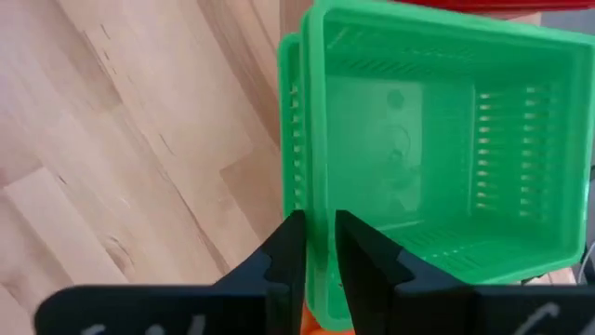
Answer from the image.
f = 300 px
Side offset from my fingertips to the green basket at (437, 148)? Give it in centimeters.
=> right 8.9
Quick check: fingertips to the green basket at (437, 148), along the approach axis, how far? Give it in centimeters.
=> 10.7
